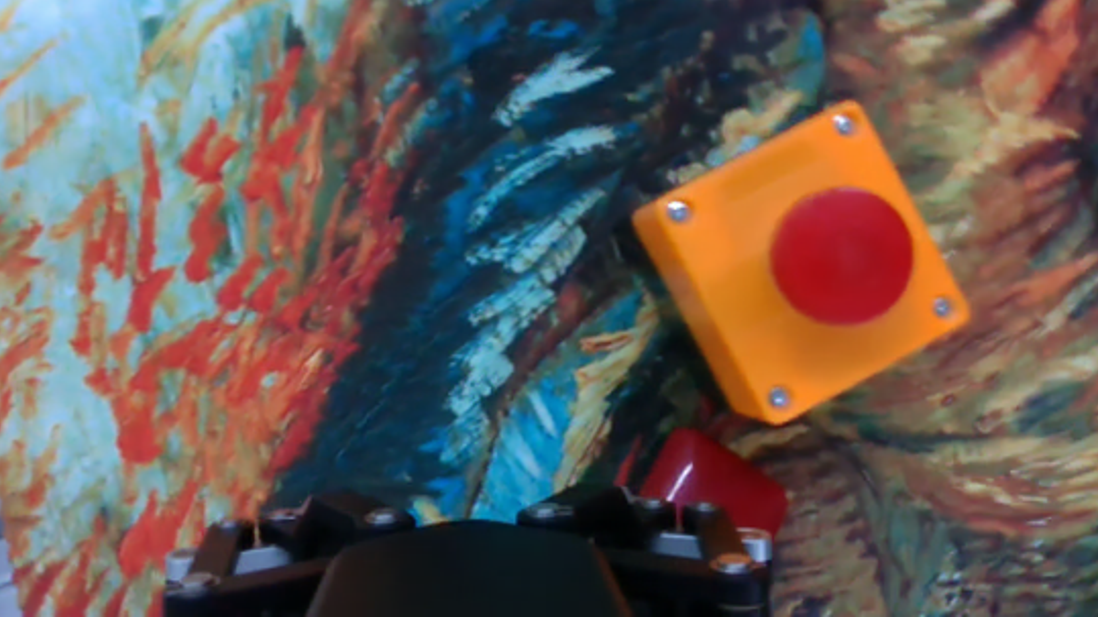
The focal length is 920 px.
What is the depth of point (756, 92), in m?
0.349
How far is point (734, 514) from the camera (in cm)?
30.9
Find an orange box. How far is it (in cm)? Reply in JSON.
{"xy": [787, 241], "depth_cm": 26.0}
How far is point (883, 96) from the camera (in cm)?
35.1
